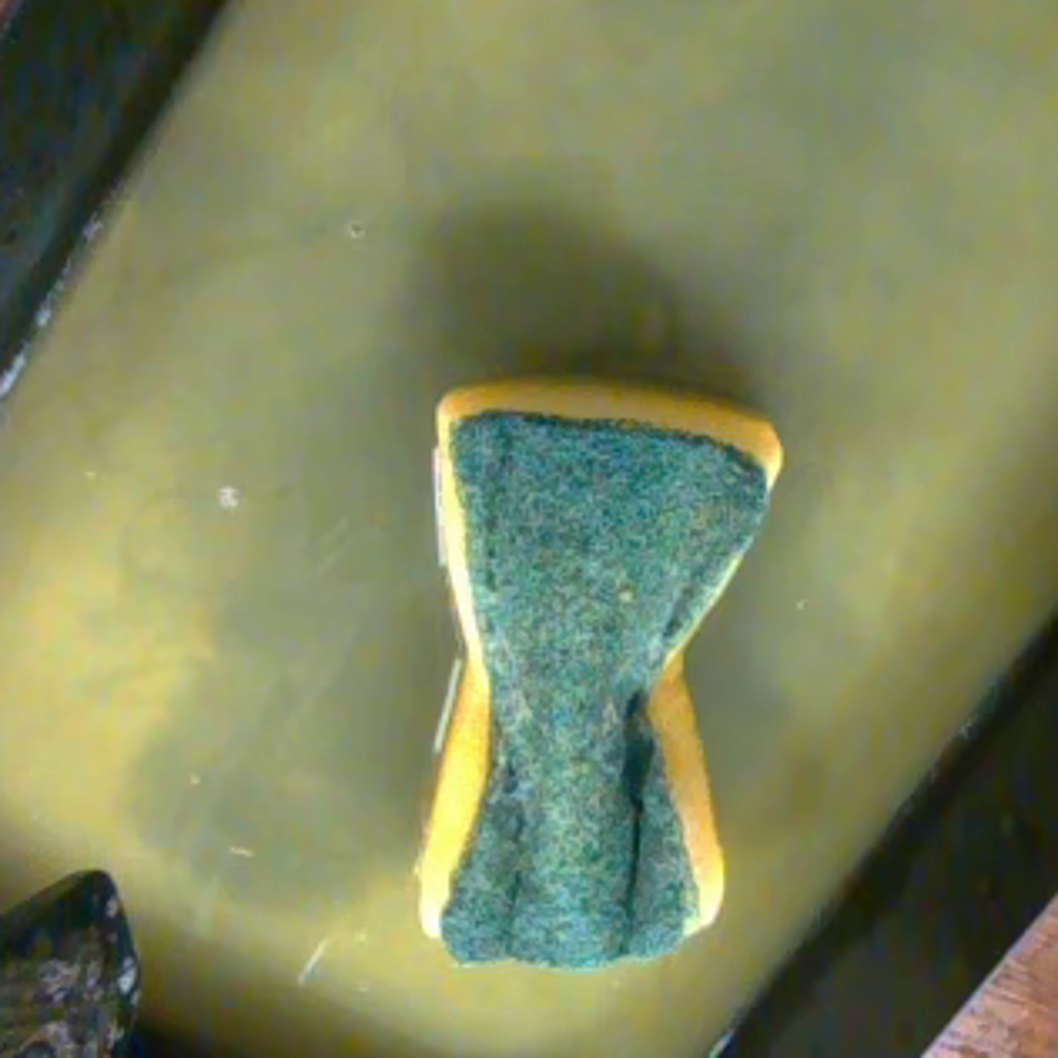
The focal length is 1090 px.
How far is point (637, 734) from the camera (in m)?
0.18
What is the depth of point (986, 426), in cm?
19.3
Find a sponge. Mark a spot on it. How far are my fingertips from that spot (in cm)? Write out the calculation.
Where the fingertips would meet: at (665, 926), depth ≈ 9.5 cm
Sponge: at (600, 477), depth ≈ 16.1 cm
Forward = object depth - fingertip depth = 16.1 - 9.5 = 6.6 cm
Right of the fingertips ≈ -1.0 cm
Down from the fingertips ≈ -4.3 cm
Total distance = sqrt(forward^2 + right^2 + down^2) = sqrt(6.6^2 + (-1.0)^2 + (-4.3)^2) = 7.9 cm
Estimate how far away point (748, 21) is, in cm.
17.1
